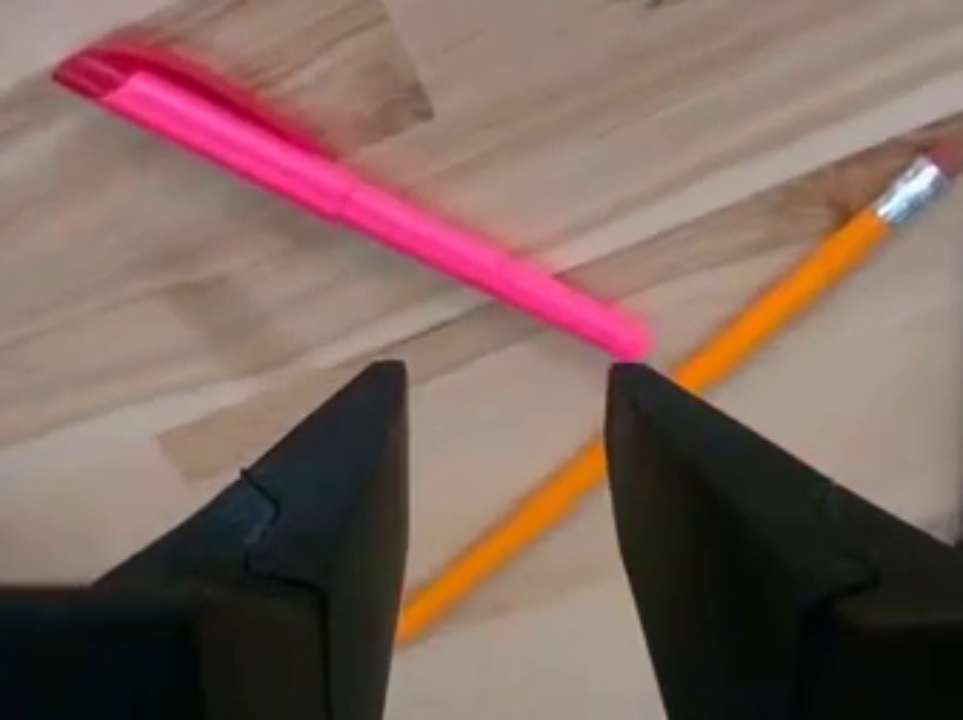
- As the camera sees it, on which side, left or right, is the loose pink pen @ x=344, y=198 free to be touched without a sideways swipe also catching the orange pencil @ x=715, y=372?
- Left
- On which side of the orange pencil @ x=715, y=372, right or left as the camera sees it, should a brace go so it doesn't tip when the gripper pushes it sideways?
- Right
